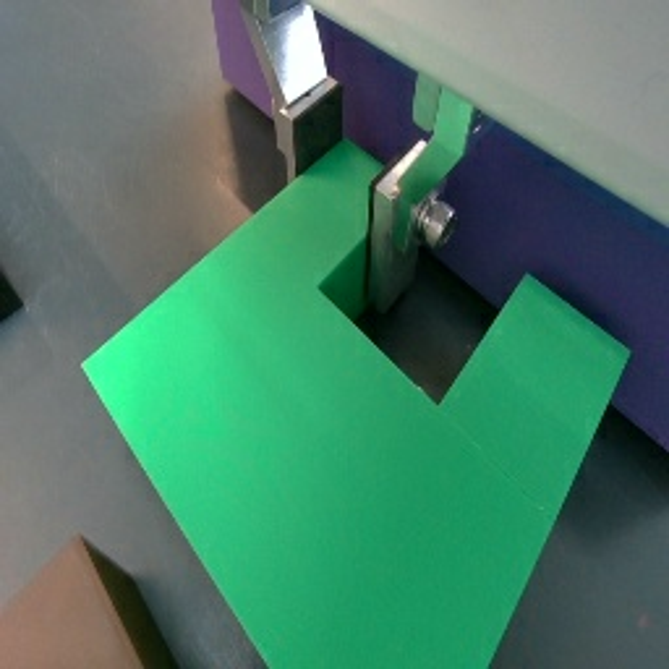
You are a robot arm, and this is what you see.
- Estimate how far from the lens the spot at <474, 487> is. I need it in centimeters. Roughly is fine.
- 10 cm
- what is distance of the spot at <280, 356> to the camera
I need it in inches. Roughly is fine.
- 4 in
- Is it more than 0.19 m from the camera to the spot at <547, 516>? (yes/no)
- no
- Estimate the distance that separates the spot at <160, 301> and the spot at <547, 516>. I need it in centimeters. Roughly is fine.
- 11 cm
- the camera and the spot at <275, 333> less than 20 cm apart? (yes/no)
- yes
